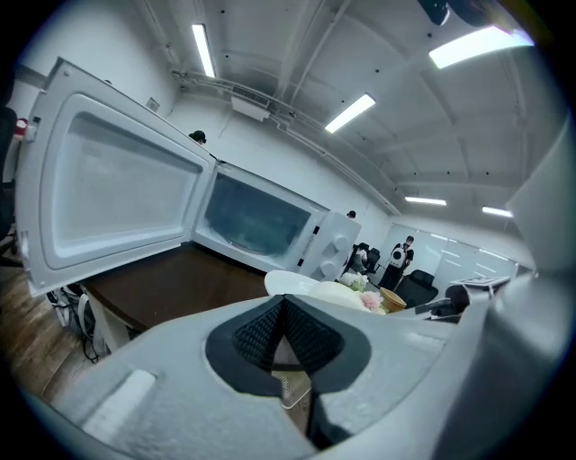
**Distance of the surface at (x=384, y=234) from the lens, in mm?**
4394

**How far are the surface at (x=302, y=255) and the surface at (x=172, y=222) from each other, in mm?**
345

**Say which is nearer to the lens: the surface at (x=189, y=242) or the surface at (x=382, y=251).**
surface at (x=189, y=242)

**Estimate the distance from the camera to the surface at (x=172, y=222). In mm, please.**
259

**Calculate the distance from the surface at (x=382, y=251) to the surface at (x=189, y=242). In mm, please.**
5608

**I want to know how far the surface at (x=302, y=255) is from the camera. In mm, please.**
383

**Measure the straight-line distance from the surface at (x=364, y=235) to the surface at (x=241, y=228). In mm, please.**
4744

